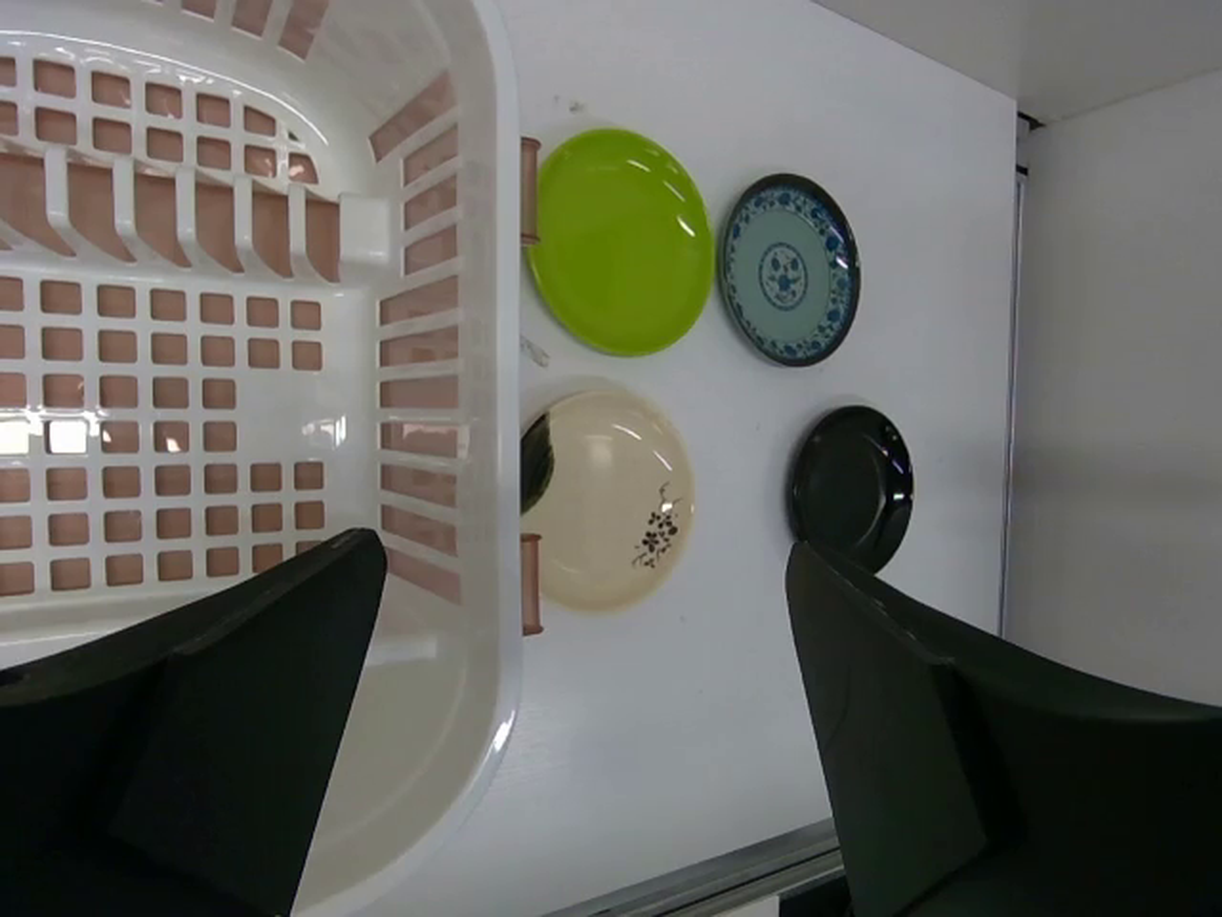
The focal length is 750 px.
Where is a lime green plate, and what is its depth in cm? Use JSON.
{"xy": [621, 262], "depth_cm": 51.7}
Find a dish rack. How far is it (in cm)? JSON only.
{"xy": [260, 191], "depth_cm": 35.6}
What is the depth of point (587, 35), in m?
0.50
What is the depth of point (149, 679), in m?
0.08
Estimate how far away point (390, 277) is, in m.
0.39
